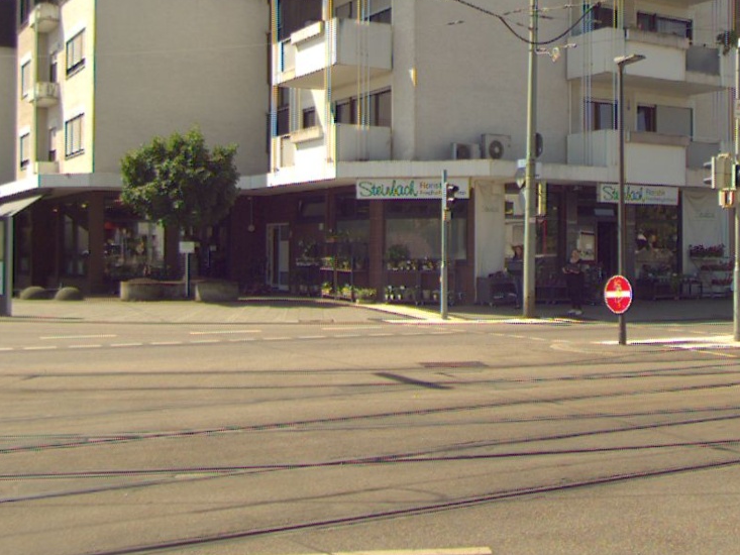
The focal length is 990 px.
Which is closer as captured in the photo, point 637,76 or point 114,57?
point 637,76

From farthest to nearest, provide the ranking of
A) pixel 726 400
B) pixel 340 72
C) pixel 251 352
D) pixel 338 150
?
1. pixel 340 72
2. pixel 338 150
3. pixel 251 352
4. pixel 726 400

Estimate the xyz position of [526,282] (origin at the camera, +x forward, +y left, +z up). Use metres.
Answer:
(24.46, -3.86, -0.09)

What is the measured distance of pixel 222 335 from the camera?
18074 millimetres

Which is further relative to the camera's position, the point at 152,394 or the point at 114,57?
the point at 114,57

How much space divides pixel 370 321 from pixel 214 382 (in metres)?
10.4

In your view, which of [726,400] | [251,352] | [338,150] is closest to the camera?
[726,400]

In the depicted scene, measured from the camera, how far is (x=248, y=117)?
34.7m

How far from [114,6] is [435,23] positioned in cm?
1178

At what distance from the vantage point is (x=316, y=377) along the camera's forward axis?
11.7 metres

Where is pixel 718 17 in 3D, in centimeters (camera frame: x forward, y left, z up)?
(3203, -1147, 822)

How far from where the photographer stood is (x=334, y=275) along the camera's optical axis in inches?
1172

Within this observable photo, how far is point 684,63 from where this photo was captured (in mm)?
29048

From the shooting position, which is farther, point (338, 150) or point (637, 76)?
point (637, 76)

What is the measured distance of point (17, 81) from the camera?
132 ft

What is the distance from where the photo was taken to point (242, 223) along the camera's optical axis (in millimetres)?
34713

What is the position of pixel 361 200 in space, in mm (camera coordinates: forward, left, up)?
(30380, 239, 2270)

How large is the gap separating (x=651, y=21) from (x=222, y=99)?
573 inches

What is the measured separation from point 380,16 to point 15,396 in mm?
19616

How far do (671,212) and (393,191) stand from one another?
10361 mm

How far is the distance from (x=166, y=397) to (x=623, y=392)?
187 inches

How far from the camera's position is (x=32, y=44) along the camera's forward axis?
37887mm

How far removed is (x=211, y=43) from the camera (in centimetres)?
3390
